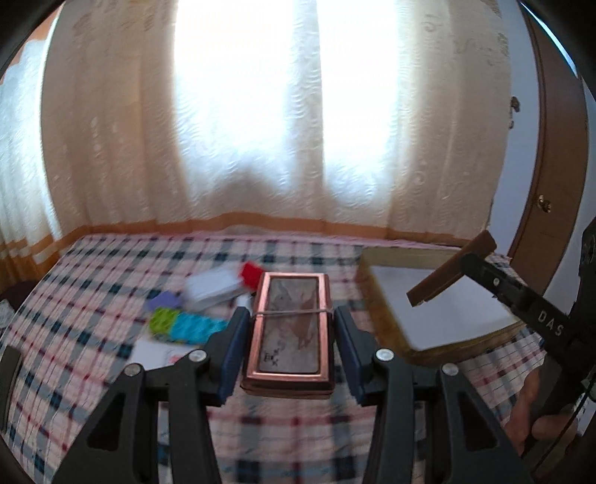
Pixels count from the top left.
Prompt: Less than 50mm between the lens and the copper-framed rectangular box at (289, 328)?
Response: no

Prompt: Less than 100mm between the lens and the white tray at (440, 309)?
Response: no

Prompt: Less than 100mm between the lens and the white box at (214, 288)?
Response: no

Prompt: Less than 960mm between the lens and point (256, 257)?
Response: yes

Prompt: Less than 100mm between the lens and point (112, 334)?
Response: no

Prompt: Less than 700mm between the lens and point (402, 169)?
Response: yes

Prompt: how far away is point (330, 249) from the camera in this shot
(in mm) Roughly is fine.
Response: 428

